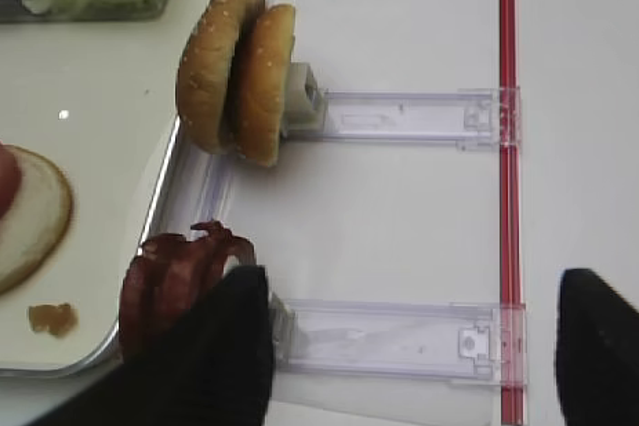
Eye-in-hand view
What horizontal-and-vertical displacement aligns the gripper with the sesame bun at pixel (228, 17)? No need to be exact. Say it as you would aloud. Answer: left: nine centimetres and up: one centimetre
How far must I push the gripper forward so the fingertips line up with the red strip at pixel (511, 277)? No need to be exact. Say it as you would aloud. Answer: nineteen centimetres
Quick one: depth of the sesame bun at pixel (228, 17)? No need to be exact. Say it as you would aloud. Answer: thirty-three centimetres
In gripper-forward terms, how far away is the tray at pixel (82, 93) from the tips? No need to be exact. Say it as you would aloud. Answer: thirty centimetres
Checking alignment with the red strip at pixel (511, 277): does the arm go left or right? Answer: right
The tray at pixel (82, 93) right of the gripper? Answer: nope
